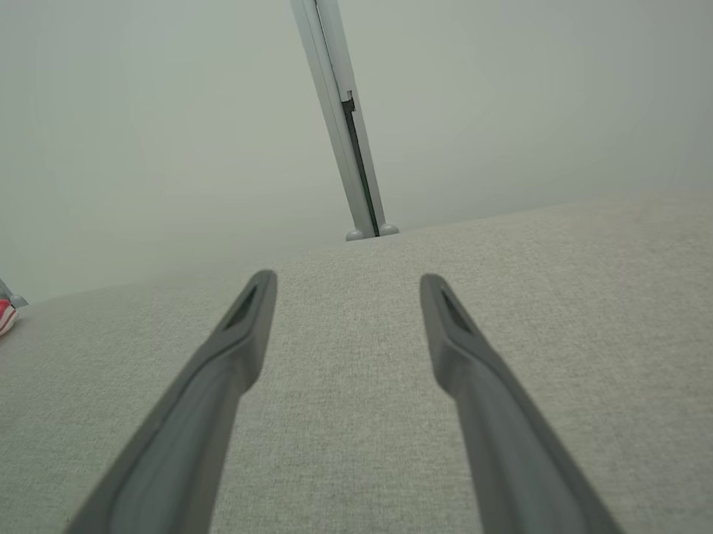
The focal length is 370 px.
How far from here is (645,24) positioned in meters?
0.51

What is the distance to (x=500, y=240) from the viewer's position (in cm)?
36.3

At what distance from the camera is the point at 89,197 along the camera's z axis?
77.7cm

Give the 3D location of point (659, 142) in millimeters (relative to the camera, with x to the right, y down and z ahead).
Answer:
(509, -210, 595)

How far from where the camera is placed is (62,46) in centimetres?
61.6

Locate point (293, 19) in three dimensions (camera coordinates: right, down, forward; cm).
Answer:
(-10.0, -39.3, 56.4)

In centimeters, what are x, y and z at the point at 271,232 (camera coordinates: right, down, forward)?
(-18.2, -7.5, 77.4)

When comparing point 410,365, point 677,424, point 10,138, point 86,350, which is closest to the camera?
point 677,424

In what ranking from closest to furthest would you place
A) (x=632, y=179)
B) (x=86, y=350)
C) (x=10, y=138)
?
(x=86, y=350), (x=632, y=179), (x=10, y=138)

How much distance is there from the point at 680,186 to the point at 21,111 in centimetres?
125.6

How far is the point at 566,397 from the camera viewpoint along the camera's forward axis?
203 mm

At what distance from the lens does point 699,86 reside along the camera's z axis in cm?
54.3

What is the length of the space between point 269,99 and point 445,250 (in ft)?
1.49

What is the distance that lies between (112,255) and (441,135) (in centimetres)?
79.4

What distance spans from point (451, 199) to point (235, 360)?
2.198ft

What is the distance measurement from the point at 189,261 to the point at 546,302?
2.555ft

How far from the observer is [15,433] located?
0.28 metres

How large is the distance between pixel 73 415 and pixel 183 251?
58.8 centimetres

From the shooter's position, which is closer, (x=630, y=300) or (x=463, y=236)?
(x=630, y=300)

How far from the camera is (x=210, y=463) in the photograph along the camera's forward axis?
0.06 meters

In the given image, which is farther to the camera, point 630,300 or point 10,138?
point 10,138

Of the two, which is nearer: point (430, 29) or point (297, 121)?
point (430, 29)

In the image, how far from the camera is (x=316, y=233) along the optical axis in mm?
768
